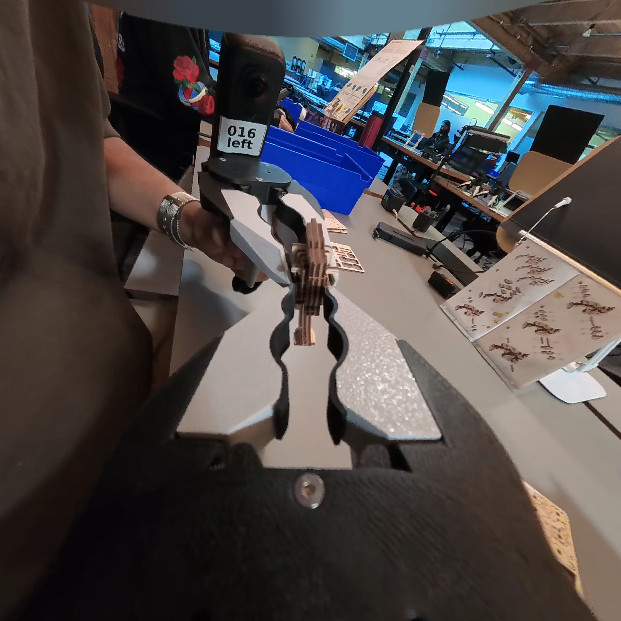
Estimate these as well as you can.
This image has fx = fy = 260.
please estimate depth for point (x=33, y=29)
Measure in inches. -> 6.1in
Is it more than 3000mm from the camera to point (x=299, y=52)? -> yes
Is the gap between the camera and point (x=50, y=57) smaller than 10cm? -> no
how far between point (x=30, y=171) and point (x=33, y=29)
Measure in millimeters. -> 91mm
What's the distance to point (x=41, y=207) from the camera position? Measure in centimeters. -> 18.1cm
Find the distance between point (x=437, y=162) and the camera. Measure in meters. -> 2.380m
